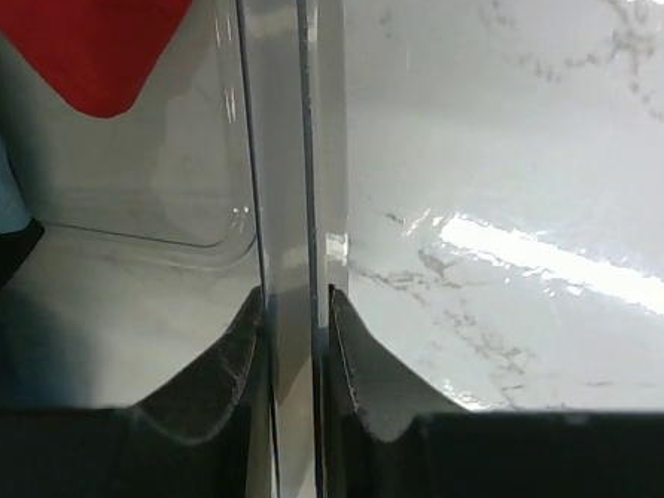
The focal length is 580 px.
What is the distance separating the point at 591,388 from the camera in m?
0.215

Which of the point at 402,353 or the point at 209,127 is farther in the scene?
the point at 402,353

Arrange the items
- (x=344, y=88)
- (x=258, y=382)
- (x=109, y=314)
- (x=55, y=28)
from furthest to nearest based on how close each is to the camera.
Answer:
(x=109, y=314) > (x=344, y=88) > (x=55, y=28) > (x=258, y=382)

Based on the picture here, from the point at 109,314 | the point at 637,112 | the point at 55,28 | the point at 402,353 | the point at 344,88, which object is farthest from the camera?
the point at 109,314

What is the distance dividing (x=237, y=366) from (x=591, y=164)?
13.5 cm

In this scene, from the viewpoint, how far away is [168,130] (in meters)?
0.209

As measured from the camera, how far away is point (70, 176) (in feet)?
0.767

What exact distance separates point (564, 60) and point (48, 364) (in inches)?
11.07

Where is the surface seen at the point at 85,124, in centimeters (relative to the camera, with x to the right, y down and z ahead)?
(-9.7, -4.9, 22.2)

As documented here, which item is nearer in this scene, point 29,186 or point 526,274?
point 526,274

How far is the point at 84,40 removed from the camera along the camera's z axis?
146mm

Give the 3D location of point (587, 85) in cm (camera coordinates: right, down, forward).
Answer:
(7.4, -4.8, 17.0)

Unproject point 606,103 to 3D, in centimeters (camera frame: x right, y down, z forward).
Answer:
(8.0, -4.3, 17.0)

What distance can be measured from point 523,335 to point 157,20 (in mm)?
161

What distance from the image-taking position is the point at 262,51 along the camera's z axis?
0.177 m

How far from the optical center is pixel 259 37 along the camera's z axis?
0.572 ft

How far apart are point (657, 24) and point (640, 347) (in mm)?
105

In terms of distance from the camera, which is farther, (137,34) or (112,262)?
(112,262)

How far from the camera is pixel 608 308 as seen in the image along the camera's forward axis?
19.9 centimetres

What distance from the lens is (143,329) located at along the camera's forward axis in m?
0.262

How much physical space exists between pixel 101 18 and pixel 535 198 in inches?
5.50

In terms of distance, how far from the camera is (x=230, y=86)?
0.191m

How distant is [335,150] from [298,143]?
17 mm
